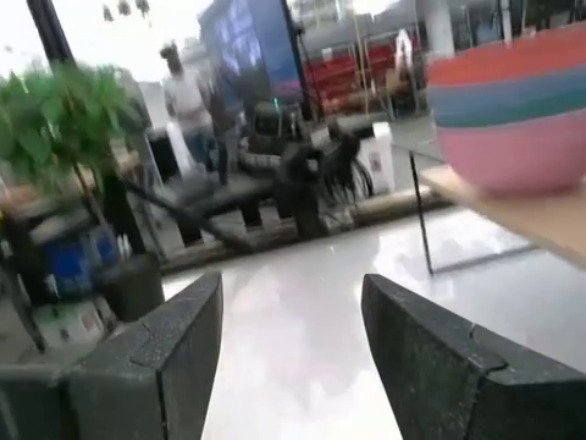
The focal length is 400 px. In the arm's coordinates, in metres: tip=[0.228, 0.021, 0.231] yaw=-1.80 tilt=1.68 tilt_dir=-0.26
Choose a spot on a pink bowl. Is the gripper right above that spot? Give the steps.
Pink bowl: pixel (534, 157)
Spot straight below the gripper: below the image
Error right in the image: about 0.230 m
Error up in the image: about 0.244 m
Image right, in the arm's axes = (cos(yaw), sin(yaw)) = (cos(-1.80), sin(-1.80)) = (-0.227, -0.974)
Image up, in the arm's axes = (-sin(yaw), cos(yaw)) = (0.974, -0.227)
Move = error right * image right + error up * image up = 0.230 * (-0.227, -0.974) + 0.244 * (0.974, -0.227) = (0.185, -0.279) m
Goal = tip + move = (0.228, 0.021) + (0.185, -0.279) = (0.413, -0.258) m
Length of the move = sqrt(0.185^2 + (-0.279)^2) = 0.335 m
Lined up (within 0.02 m)? 0.335 >= 0.02, so no
